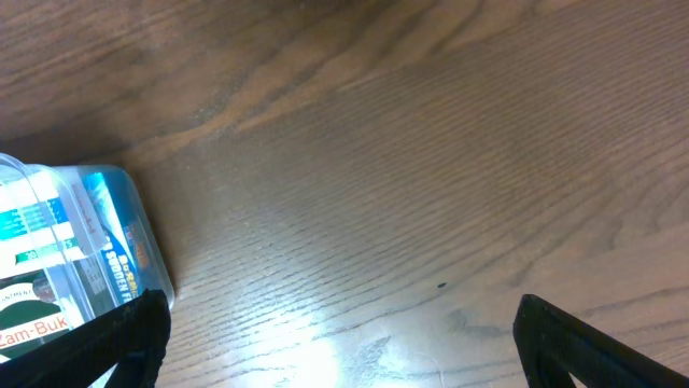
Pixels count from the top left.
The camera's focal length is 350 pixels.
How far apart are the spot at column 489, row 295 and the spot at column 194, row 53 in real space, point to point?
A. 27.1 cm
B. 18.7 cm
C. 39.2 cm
A
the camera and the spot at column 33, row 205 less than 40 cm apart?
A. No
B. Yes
B
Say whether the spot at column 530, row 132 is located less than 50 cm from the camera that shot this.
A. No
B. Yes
B
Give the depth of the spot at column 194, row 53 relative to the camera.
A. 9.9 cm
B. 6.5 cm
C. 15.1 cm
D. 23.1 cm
D
